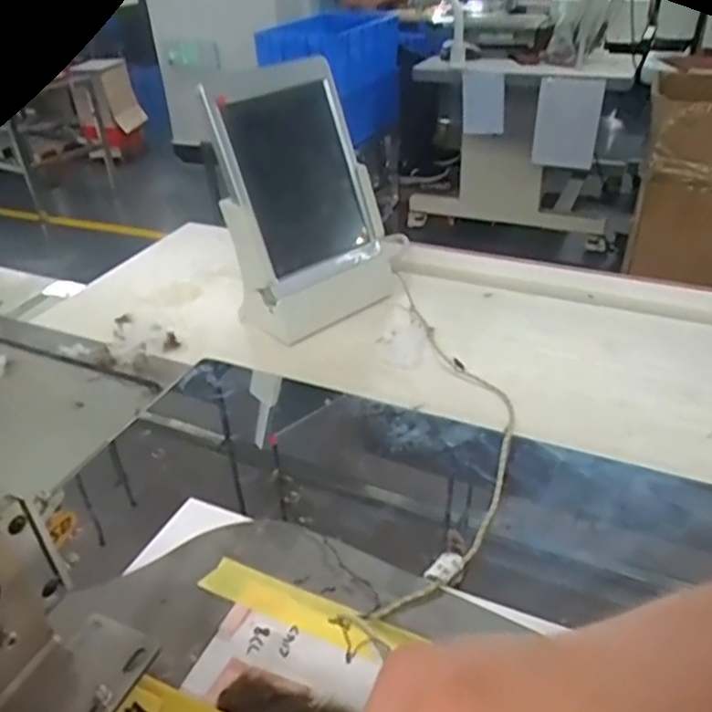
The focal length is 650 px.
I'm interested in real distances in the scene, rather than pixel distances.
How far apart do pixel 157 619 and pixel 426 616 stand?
0.16m

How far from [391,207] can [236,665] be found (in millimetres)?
2696

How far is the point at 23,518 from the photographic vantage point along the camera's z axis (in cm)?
32.2

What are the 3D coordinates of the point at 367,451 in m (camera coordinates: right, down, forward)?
(0.009, 0.075, 0.511)

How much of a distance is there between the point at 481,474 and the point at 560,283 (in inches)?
13.04

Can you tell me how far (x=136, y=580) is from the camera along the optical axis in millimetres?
405

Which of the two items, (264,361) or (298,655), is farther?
(264,361)

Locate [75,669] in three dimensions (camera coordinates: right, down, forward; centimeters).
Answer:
(-14.7, 16.4, 34.1)

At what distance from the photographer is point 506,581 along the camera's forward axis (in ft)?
1.31

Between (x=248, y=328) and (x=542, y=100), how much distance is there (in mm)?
2072

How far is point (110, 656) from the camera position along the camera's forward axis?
0.34 metres

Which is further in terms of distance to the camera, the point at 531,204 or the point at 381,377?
the point at 531,204

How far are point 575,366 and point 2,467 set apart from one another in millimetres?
498

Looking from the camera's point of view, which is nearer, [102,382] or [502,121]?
[102,382]

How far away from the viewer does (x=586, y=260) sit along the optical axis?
2.73 metres

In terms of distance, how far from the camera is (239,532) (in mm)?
438

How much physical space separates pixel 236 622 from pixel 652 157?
1791 millimetres

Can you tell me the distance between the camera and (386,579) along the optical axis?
0.40 m

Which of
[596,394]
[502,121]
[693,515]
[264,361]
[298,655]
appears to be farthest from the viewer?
[502,121]

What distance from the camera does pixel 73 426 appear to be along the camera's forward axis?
54.6 cm

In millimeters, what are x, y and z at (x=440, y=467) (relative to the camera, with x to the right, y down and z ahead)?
(63, 83, 482)

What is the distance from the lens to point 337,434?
0.52 meters

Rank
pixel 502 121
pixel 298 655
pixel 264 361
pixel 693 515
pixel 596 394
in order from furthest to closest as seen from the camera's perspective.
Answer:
pixel 502 121
pixel 264 361
pixel 596 394
pixel 693 515
pixel 298 655
